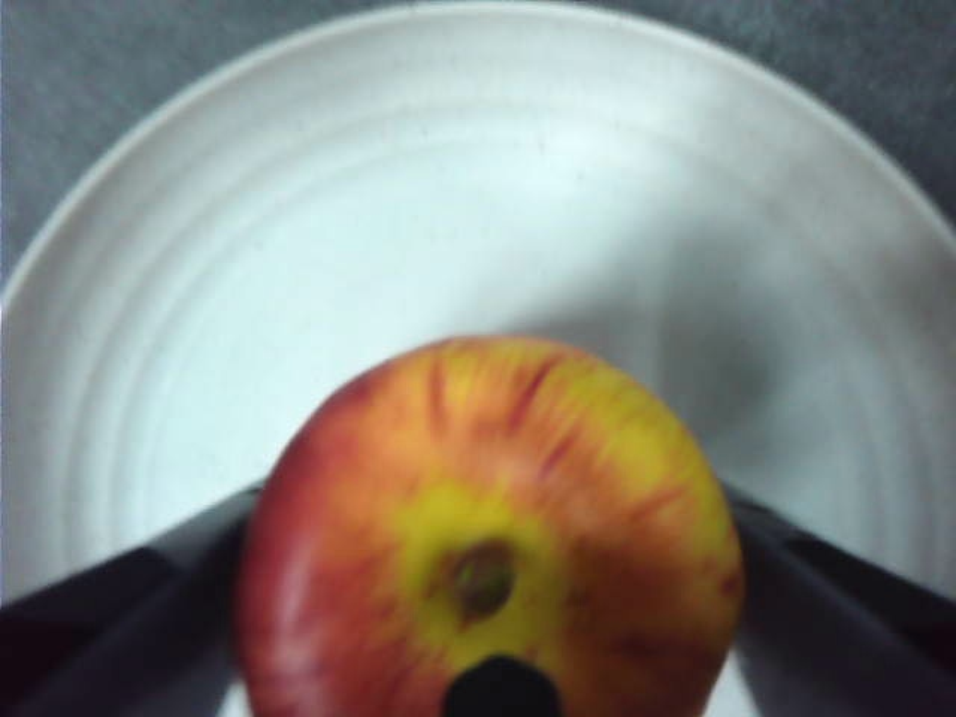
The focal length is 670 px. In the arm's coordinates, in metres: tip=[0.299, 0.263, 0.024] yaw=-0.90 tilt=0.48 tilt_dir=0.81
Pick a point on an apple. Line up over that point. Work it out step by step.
Apple: at (493, 496)
Where the gripper would land: (489, 486)
Gap right in the picture ≈ 0.004 m
Gap up in the picture ≈ 0.003 m
Picture right, in the arm's axes = (cos(yaw), sin(yaw)) = (cos(-0.90), sin(-0.90)) = (0.622, -0.783)
Picture up, in the arm's axes = (-sin(yaw), cos(yaw)) = (0.783, 0.622)
Move = gap right × picture right + gap up × picture up = 0.004 × (0.622, -0.783) + 0.003 × (0.783, 0.622) = (0.005, -0.001) m
New position = tip + move = (0.299, 0.263) + (0.005, -0.001) = (0.304, 0.262) m
Distance to move = √(0.005² + (-0.001)²) = 0.005 m
Lined up before moving (within 0.02 m)? 0.005 < 0.02, so yes
